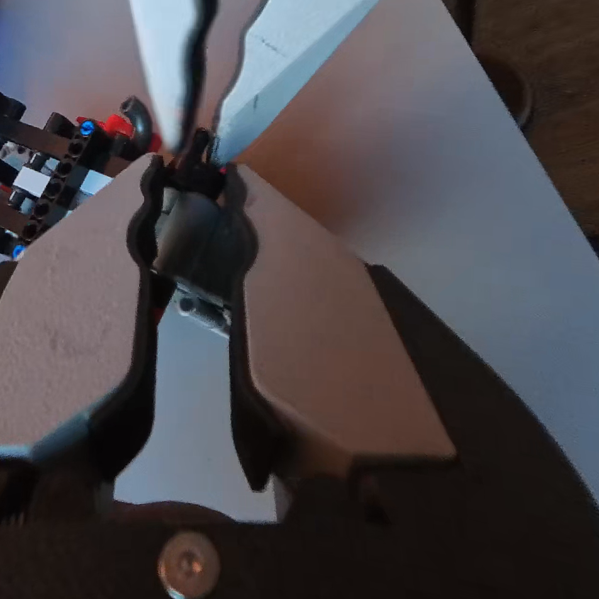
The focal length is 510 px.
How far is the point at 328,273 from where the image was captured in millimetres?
95

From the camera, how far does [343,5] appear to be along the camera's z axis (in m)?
0.104

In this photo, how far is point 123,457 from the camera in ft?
0.250

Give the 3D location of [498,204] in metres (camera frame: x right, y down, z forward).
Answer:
(0.073, -0.040, 0.211)

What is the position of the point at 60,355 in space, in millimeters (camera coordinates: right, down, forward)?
(-36, 8, 73)

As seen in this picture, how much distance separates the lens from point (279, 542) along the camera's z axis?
0.188 feet

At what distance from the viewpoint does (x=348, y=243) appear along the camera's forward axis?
0.714 feet

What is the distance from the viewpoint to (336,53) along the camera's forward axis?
247mm

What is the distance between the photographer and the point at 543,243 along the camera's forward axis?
20.4 centimetres

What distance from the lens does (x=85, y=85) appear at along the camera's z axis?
279 millimetres

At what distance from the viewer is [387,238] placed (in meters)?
0.215

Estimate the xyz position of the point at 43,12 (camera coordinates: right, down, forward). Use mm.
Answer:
(-187, -210, 311)
